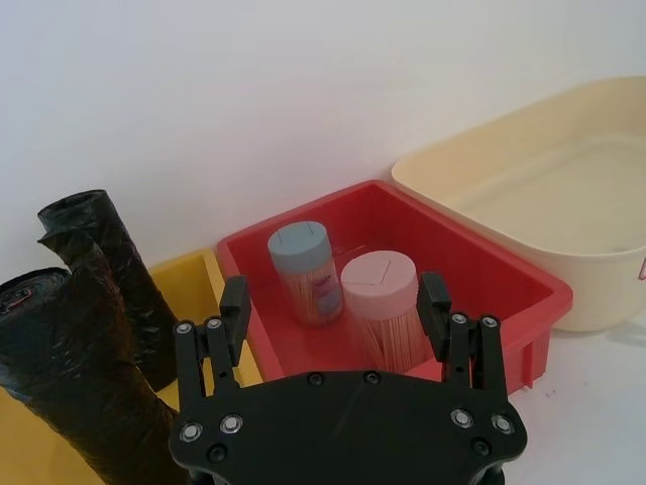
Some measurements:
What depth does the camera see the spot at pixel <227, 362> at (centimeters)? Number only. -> 14
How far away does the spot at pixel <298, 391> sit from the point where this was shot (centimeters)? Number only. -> 11
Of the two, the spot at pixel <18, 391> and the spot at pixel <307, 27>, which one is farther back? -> spot at pixel <307, 27>
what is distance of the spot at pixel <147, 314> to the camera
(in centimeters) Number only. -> 31
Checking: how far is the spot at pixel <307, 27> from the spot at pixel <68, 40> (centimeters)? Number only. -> 19
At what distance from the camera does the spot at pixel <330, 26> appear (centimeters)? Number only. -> 36
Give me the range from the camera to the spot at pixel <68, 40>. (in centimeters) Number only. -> 28
